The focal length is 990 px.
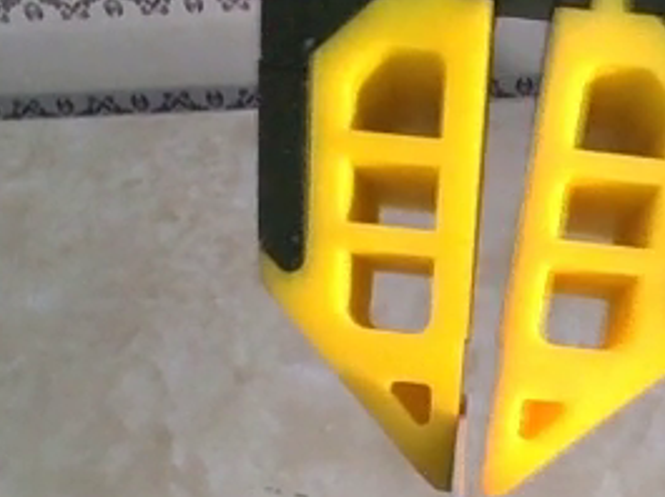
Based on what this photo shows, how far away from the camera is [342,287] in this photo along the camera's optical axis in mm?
119

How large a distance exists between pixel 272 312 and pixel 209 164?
0.155 metres

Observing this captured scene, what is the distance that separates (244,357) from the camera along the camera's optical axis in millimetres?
516

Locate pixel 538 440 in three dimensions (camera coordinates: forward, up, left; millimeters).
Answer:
(119, -24, -25)

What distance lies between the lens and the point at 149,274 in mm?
578

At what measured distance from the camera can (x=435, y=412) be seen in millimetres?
120

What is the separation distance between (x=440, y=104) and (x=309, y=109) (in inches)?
0.61

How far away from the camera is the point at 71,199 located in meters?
0.644

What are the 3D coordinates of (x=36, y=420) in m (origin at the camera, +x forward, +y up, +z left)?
(0.500, -0.085, 0.144)

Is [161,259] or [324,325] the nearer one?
[324,325]

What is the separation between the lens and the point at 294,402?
1.597 feet

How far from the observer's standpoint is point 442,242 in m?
0.115

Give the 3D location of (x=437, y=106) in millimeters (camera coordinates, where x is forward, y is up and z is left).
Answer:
(118, 17, -13)

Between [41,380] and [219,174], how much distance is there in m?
0.182

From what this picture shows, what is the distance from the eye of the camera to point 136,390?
50.8cm

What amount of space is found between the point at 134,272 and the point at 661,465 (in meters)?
0.314

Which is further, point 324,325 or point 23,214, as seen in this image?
point 23,214

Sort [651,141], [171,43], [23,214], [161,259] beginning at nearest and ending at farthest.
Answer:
1. [651,141]
2. [161,259]
3. [23,214]
4. [171,43]

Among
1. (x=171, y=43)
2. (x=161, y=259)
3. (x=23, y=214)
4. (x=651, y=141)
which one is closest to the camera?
(x=651, y=141)

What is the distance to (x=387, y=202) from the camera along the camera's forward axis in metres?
0.123

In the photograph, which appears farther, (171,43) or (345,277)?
(171,43)

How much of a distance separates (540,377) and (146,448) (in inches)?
15.18

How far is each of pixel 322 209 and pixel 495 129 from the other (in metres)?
0.542
